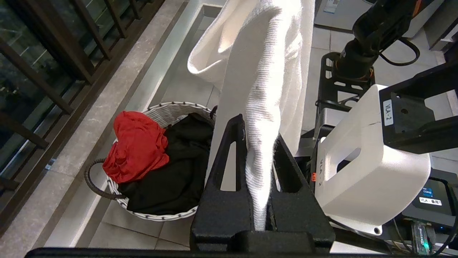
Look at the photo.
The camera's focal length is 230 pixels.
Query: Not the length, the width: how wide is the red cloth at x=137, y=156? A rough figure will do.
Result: Just about 16 centimetres.
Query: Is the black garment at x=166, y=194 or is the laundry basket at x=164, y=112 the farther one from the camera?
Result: The laundry basket, by depth.
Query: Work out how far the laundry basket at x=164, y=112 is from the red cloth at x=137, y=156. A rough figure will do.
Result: Straight line: 18 centimetres.
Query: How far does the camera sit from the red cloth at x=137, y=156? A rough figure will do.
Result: 61 centimetres.
